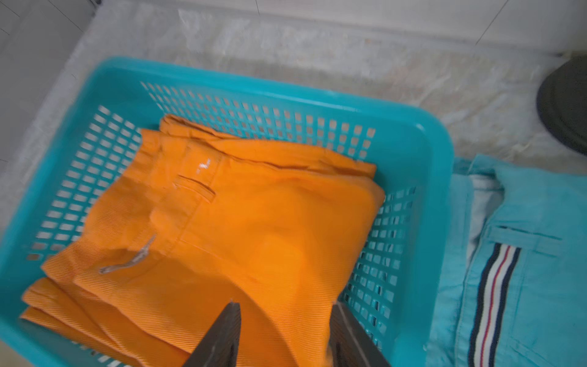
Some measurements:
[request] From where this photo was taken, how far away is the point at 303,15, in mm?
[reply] 314 mm
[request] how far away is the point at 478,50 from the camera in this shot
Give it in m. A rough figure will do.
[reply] 0.27 m
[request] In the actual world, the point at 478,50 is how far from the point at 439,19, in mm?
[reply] 65 mm
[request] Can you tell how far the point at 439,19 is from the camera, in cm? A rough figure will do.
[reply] 26 cm
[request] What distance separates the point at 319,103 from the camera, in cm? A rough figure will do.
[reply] 17 cm
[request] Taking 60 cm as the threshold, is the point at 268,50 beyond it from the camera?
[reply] Nope
